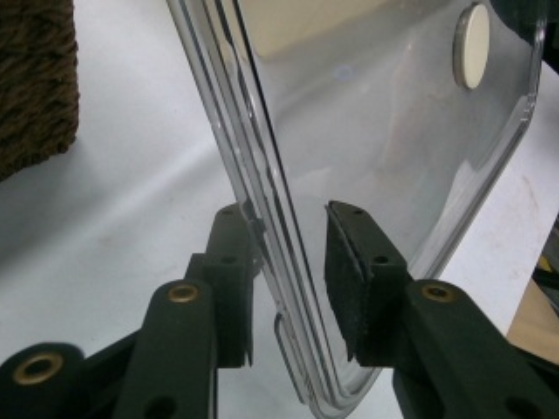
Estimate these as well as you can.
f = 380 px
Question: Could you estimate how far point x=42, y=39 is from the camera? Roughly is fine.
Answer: approx. 10 cm

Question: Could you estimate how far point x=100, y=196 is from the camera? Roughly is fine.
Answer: approx. 15 cm

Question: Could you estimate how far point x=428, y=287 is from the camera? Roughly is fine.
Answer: approx. 7 cm

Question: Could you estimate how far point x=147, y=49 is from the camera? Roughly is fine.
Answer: approx. 19 cm

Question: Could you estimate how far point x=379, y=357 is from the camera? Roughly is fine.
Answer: approx. 8 cm

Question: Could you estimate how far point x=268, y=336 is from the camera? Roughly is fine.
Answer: approx. 15 cm

